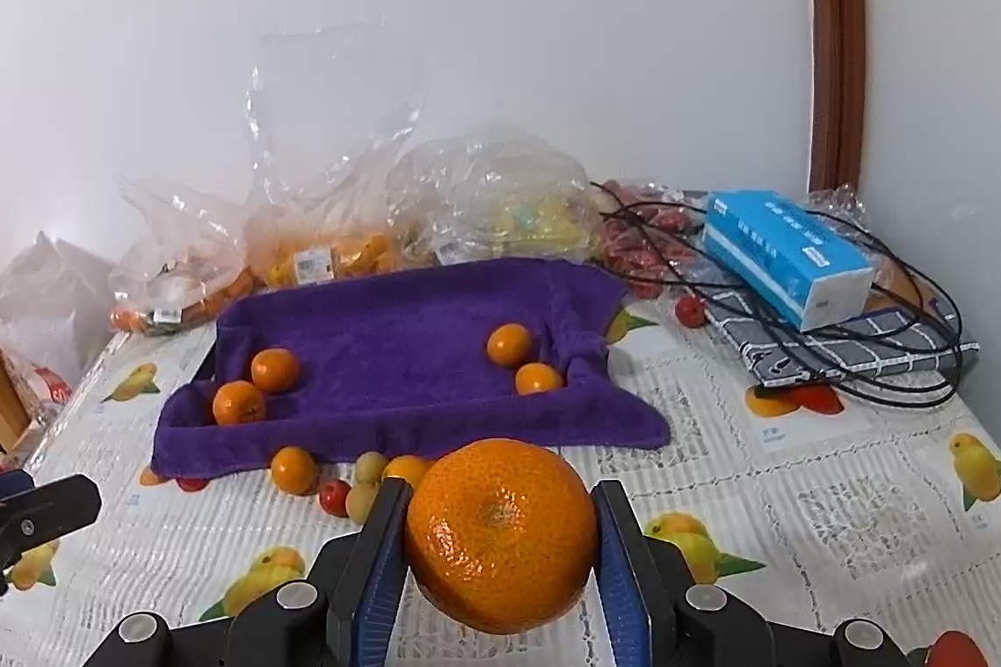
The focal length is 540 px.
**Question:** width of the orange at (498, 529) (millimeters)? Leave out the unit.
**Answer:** 38

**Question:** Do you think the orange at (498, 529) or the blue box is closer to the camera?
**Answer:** orange

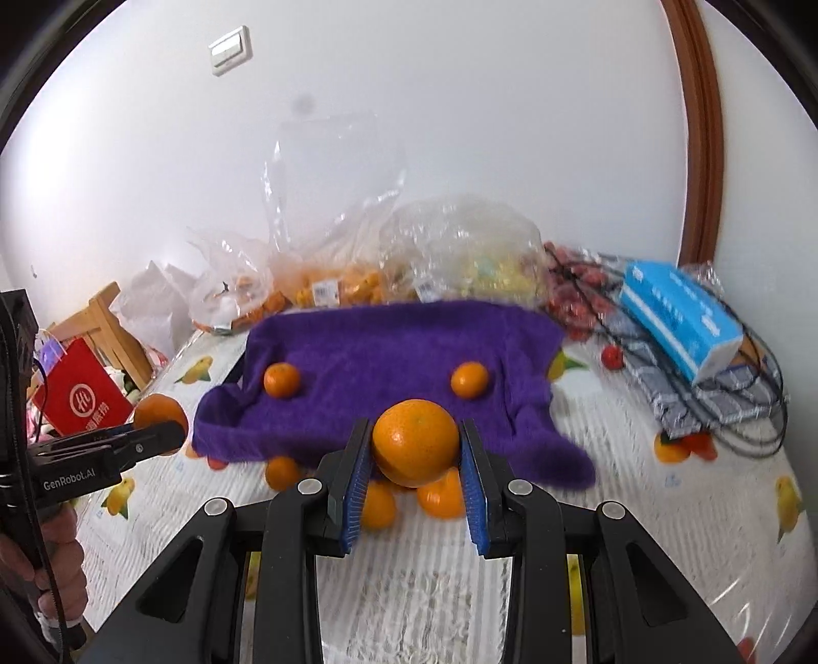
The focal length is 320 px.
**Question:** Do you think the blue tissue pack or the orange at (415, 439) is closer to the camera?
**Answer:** orange

